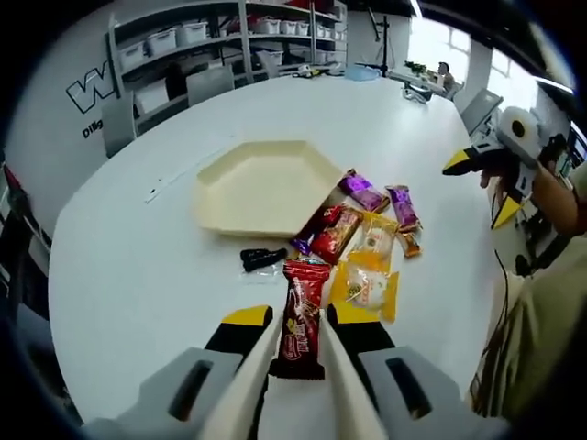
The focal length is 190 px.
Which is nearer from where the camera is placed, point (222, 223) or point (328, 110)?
point (222, 223)

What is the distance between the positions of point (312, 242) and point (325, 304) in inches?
2.74

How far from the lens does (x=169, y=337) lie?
0.149 meters

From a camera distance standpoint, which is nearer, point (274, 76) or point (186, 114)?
point (186, 114)

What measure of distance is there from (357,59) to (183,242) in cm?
497.0

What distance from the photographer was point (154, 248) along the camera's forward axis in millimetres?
225

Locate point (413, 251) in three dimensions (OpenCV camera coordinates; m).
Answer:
(0.140, 0.038, 0.202)

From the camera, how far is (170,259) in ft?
0.704

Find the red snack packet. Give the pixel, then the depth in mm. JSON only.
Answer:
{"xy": [300, 322], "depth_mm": 116}

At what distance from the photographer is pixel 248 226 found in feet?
0.785

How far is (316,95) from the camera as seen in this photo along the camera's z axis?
0.650 m

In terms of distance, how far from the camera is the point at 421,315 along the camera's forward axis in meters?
0.157

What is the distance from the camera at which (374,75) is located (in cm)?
108.3

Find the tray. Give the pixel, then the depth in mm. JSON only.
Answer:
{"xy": [266, 188], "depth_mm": 285}

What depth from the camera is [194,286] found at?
0.193 meters

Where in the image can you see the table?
[128,275]

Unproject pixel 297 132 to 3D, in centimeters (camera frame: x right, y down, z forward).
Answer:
(0.0, -20.3, 41.6)

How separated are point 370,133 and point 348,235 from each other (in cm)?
32.2

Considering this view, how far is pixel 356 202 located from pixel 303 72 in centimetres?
116.2

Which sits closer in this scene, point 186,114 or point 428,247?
point 428,247
